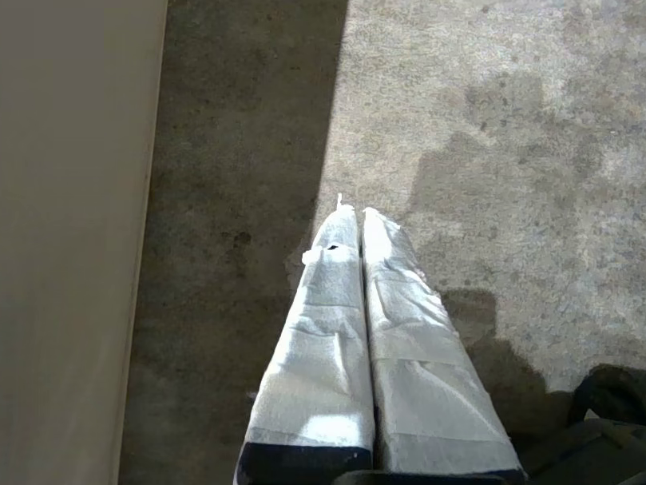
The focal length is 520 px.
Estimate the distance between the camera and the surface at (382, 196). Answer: ~53.7cm
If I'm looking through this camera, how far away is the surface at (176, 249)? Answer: ~53.9cm
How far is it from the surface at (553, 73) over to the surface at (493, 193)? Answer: ~13.0cm
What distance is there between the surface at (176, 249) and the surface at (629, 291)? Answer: ~48.2cm
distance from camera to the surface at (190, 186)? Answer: ~53.0cm
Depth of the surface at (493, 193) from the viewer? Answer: ~54.0cm
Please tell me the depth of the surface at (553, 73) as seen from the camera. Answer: ~52.3cm
